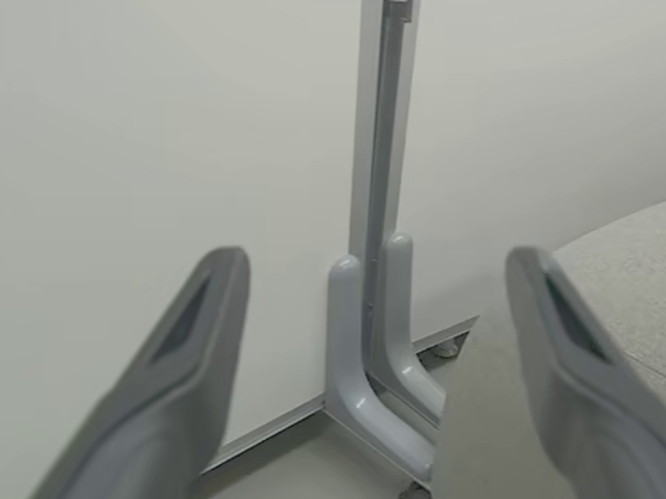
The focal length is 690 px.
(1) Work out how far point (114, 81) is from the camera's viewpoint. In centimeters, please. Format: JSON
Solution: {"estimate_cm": 48.0}
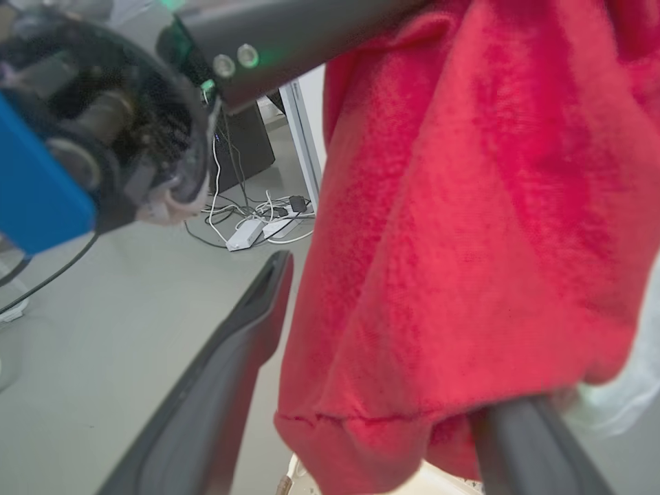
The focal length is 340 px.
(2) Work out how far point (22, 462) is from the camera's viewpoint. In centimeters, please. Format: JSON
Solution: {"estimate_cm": 68.6}
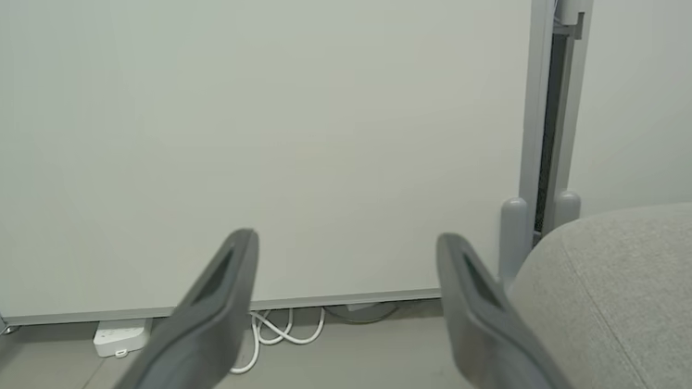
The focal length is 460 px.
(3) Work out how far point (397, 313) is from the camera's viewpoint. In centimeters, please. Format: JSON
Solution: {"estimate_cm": 85.3}
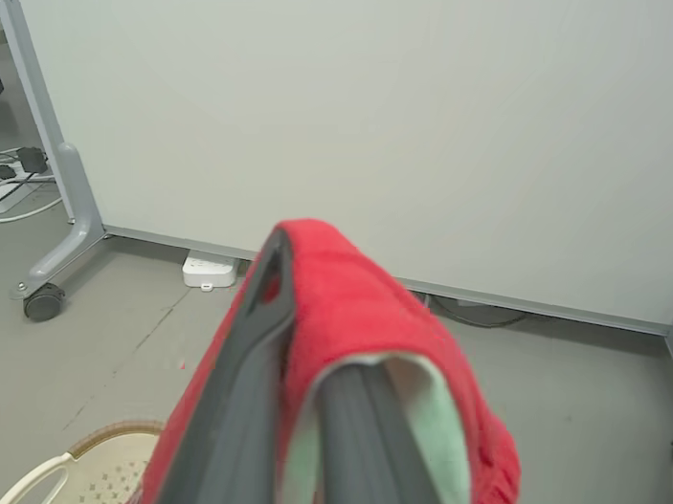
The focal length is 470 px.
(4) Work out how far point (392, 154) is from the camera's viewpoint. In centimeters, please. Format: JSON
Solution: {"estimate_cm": 60.6}
